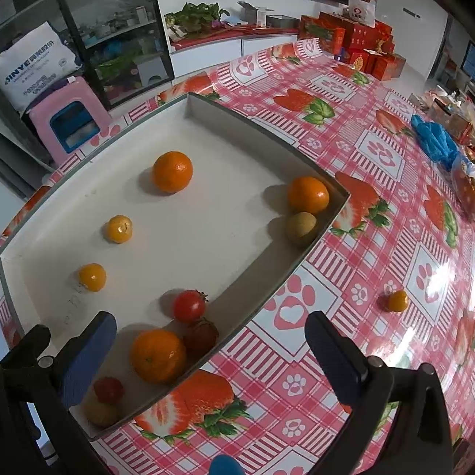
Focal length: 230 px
<question>The small red tomato at x=189, y=302 — how wide is it in reality?</question>
<answer>0.9 in</answer>
<question>Camera distance of the big orange at x=173, y=167?
1. 3.8 in
2. 2.1 in
3. 1.2 in
4. 7.0 in</question>
<answer>4</answer>
<question>Where along the depth axis is the tray, counting from the camera?
1. 15.5 in
2. 7.4 in</question>
<answer>2</answer>
<question>For this image, determine the depth of the dull yellow-green fruit at x=301, y=225.
1. 9.5 in
2. 6.5 in</question>
<answer>2</answer>
<question>What distance is the small red tomato at x=189, y=302 from the camera at?
1. 11.3 in
2. 6.0 in</question>
<answer>2</answer>
